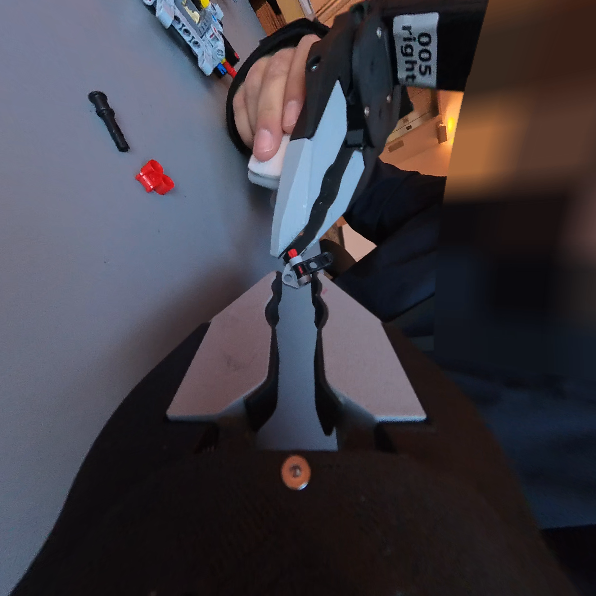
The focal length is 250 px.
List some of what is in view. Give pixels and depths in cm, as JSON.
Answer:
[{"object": "partly built grey model", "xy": [193, 29], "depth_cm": 18.2}, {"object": "grey table", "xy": [97, 290], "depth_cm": 9.6}]

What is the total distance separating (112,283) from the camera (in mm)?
102

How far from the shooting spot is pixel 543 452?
0.722 feet

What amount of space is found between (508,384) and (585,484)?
0.270 feet

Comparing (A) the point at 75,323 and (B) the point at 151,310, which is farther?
(B) the point at 151,310

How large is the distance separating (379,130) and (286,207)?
10.8 cm

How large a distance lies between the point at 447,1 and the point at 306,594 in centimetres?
24.0

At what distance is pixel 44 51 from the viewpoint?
105 mm

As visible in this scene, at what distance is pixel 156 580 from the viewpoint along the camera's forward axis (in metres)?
0.04

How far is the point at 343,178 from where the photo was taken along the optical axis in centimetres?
16.7

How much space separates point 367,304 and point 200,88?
28.7cm

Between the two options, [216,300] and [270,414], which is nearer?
[270,414]

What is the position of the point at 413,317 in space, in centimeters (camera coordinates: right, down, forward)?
(13.8, 2.3, 30.1)

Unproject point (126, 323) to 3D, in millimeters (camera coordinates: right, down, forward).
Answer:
(-69, 11, 101)

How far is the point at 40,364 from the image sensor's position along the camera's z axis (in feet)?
0.25

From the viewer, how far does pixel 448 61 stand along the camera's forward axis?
0.15m

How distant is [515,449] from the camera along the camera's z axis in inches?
9.04

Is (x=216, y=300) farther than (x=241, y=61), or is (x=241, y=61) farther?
(x=241, y=61)
